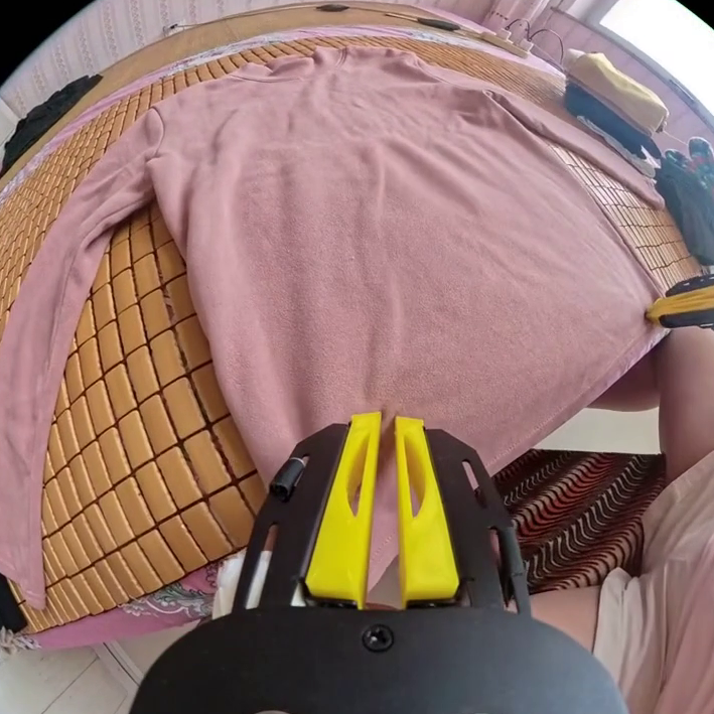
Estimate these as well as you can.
Estimate the distance from the camera to the surface at <578, 504>.
Answer: approximately 24.5 cm
Find the distance between the surface at <492, 199> and the camera.
Answer: approximately 22.5 cm
Which is more close to camera, the surface at <477, 230> or the surface at <193, 596>?
Answer: the surface at <193, 596>
The surface at <152, 291> is how far from the camera?
Answer: approximately 18.1 cm
